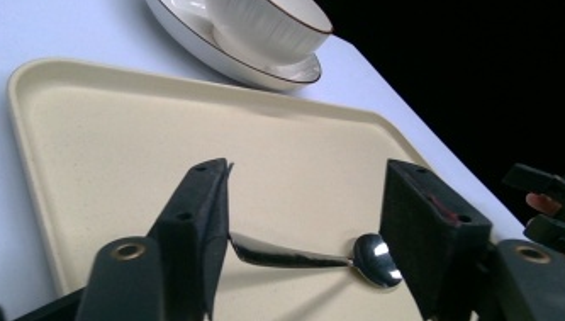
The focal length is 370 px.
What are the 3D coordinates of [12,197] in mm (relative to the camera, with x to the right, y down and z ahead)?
(-105, 15, 139)

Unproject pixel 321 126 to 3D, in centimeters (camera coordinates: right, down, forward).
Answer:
(3.6, -3.2, 34.9)

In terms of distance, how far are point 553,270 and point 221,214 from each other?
0.225ft

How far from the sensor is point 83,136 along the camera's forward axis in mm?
177

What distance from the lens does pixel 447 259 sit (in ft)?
0.243

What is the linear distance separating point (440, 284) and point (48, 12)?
265mm

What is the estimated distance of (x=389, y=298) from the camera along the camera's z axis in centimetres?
23.7

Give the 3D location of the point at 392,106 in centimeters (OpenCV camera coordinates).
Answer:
(16.5, -8.1, 56.0)

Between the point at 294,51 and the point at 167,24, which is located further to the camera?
the point at 294,51

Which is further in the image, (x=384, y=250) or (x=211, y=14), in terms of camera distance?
(x=211, y=14)

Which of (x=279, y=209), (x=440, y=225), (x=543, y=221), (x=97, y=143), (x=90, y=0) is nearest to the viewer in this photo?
(x=440, y=225)

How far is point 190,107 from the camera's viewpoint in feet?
0.805

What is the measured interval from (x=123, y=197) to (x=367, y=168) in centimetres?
23.7

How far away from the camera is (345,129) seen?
37.6 centimetres

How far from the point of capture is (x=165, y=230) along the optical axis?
0.070 meters

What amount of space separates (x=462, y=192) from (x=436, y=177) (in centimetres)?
41.8

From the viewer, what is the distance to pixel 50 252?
12.3cm

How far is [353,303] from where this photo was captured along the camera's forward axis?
21.3cm

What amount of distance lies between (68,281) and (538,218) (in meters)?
0.336

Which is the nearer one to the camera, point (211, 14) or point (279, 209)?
point (279, 209)

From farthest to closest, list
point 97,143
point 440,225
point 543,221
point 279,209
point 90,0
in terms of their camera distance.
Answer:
point 543,221 → point 90,0 → point 279,209 → point 97,143 → point 440,225

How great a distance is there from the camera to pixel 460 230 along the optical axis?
0.237ft
